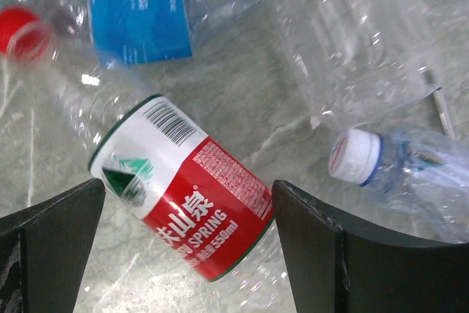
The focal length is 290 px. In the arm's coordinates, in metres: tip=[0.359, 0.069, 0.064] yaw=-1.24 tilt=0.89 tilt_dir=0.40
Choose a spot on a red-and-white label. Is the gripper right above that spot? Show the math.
Red-and-white label: pixel (193, 193)
Going straight down, the gripper lands at: (188, 186)
Error right in the picture ~ 0.005 m
Error up in the picture ~ -0.001 m
Picture right, in the arm's axes = (cos(yaw), sin(yaw)) = (cos(-1.24), sin(-1.24)) = (0.325, -0.946)
Picture up, in the arm's axes = (-sin(yaw), cos(yaw)) = (0.946, 0.325)
Move = error right * picture right + error up * picture up = 0.005 * (0.325, -0.946) + (-0.001) * (0.946, 0.325) = (0.001, -0.005) m
Target = tip + move = (0.359, 0.069) + (0.001, -0.005) = (0.360, 0.064) m
Length of the move = sqrt(0.001**2 + (-0.005)**2) = 0.005 m
Lined up (within 0.02 m)? 0.005 < 0.02, so yes
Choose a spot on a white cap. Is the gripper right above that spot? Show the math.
White cap: pixel (354, 159)
Going straight down, the gripper lands at: (188, 186)
Error right in the picture ~ 0.091 m
Error up in the picture ~ 0.013 m
Picture right, in the arm's axes = (cos(yaw), sin(yaw)) = (cos(-1.24), sin(-1.24)) = (0.325, -0.946)
Picture up, in the arm's axes = (-sin(yaw), cos(yaw)) = (0.946, 0.325)
Move = error right * picture right + error up * picture up = 0.091 * (0.325, -0.946) + 0.013 * (0.946, 0.325) = (0.042, -0.082) m
Target = tip + move = (0.359, 0.069) + (0.042, -0.082) = (0.401, -0.013) m
Length of the move = sqrt(0.042**2 + (-0.082)**2) = 0.092 m
Lined up (within 0.02 m)? 0.092 >= 0.02, so no
